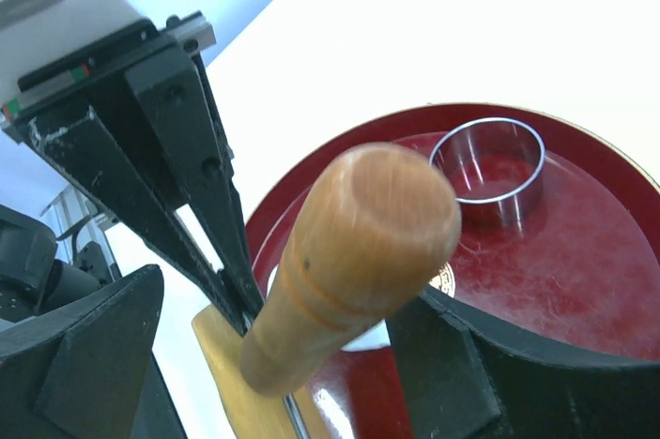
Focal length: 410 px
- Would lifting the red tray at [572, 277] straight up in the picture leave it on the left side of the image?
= no
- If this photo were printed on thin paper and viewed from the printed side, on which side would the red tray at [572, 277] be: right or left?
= right
